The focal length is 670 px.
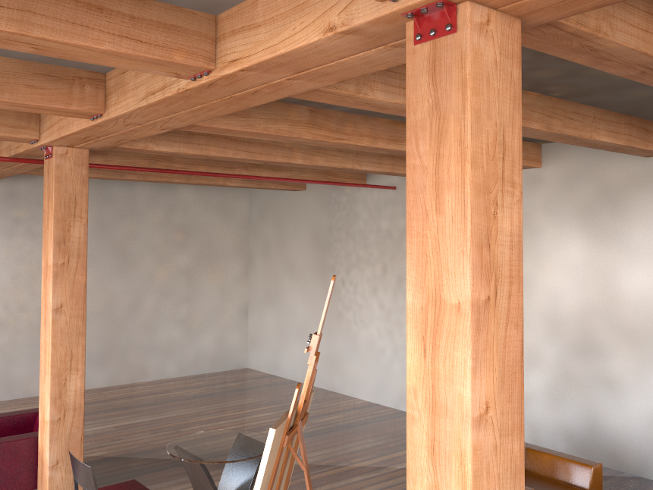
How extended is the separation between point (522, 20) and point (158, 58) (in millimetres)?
1631

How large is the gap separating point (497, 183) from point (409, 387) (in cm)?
77

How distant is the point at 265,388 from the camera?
10569mm

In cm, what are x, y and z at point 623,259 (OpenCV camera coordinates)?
(299, 14, 676)

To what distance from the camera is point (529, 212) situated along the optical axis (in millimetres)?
7609

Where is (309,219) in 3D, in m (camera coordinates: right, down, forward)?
(-0.27, -0.41, 10.84)

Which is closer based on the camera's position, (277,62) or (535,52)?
(277,62)

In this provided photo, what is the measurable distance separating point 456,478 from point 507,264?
0.72 m

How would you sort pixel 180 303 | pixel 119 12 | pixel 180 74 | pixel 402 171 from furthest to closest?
1. pixel 180 303
2. pixel 402 171
3. pixel 180 74
4. pixel 119 12

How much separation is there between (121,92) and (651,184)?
16.6 feet

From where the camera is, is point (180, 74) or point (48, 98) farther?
point (48, 98)

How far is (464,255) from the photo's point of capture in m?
2.19

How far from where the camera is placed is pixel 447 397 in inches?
88.5

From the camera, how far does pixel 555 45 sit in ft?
9.26

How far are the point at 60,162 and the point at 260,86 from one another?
2.92 metres

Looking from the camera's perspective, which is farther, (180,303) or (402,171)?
(180,303)

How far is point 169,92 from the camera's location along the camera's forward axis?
3.65m

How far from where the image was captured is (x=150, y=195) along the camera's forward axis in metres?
11.1

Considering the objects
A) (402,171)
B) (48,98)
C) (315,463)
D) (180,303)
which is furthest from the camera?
(180,303)

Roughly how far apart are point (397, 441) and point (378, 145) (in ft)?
12.1

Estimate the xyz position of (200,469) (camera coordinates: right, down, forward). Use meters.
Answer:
(-0.80, 1.42, 4.35)

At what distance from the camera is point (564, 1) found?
2.18 metres

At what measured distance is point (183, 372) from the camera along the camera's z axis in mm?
11495
